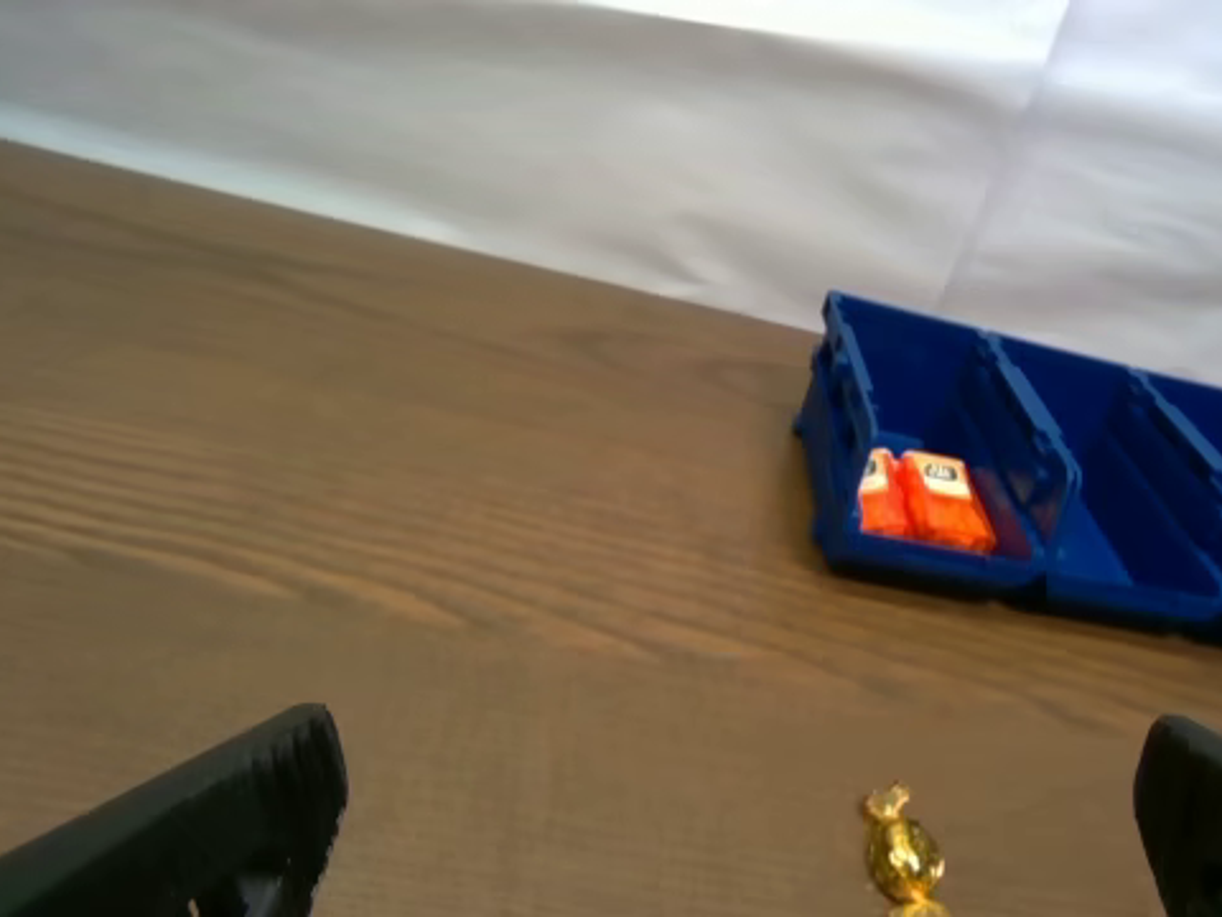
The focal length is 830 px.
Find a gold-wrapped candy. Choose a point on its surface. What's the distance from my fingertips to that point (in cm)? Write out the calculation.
Where the fingertips would meet: pixel (725, 766), depth ≈ 9.6 cm
Gold-wrapped candy: pixel (902, 852), depth ≈ 26.9 cm
Forward = object depth - fingertip depth = 26.9 - 9.6 = 17.3 cm
Right of the fingertips ≈ 5.8 cm
Down from the fingertips ≈ 9.2 cm
Total distance = √(forward² + right² + down²) = √(17.3² + 5.8² + 9.2²) = 20.4 cm
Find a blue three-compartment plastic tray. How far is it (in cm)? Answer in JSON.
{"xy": [1179, 513], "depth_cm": 42.7}
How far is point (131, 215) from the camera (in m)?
0.514
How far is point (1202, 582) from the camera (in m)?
0.399
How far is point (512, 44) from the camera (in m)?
0.527
